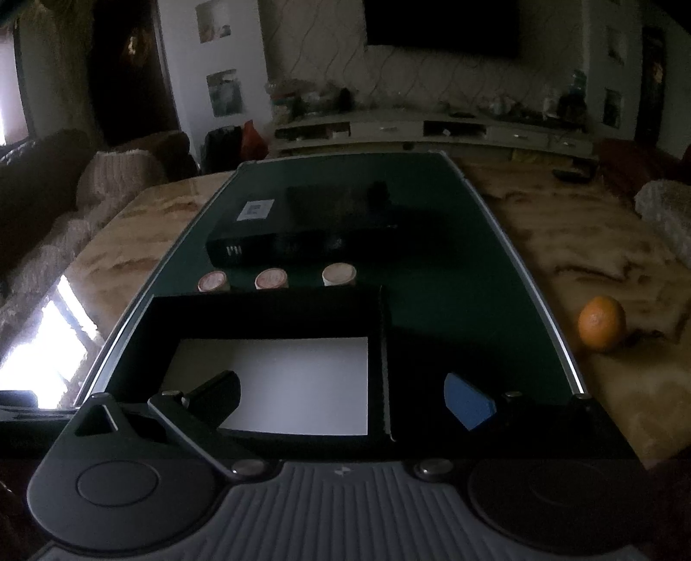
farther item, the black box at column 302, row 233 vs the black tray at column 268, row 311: the black box
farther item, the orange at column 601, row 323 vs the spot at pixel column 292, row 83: the spot at pixel column 292, row 83
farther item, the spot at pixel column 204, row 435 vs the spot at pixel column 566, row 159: the spot at pixel column 566, row 159
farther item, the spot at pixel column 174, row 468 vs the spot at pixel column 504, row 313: the spot at pixel column 504, row 313
